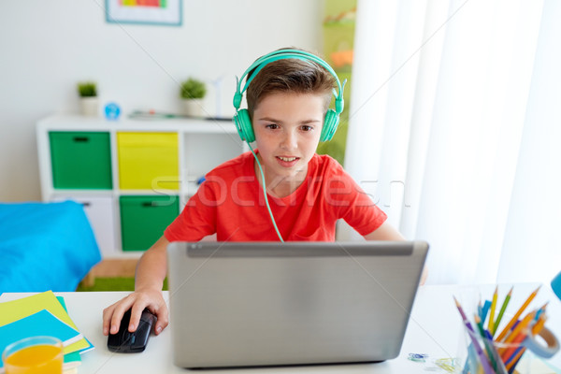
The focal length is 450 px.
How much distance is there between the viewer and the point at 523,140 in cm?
118

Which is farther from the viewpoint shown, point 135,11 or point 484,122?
point 135,11

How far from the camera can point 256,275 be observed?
0.58m

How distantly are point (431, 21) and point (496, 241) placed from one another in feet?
2.54

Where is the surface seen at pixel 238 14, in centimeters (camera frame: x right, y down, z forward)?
(-24, -100, 262)

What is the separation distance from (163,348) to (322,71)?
648 millimetres

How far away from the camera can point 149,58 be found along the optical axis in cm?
263

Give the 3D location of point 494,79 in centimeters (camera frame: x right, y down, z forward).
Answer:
(61, -31, 130)

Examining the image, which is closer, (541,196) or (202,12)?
(541,196)

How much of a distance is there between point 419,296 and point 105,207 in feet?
6.54

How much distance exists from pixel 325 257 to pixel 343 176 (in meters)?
0.61

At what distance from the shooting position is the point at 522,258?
1.21 meters

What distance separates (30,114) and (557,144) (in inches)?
105

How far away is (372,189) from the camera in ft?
6.81

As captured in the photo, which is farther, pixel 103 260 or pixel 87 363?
pixel 103 260

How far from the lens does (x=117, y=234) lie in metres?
2.55

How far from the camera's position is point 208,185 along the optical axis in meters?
1.11

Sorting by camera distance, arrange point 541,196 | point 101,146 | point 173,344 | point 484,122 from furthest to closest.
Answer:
point 101,146, point 484,122, point 541,196, point 173,344

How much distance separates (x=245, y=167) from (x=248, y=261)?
0.59 meters

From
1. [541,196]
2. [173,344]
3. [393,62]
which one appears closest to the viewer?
[173,344]

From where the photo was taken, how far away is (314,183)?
115 cm

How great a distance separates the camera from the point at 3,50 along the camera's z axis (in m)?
2.55

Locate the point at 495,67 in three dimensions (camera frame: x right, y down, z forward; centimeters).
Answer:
(61, -34, 130)
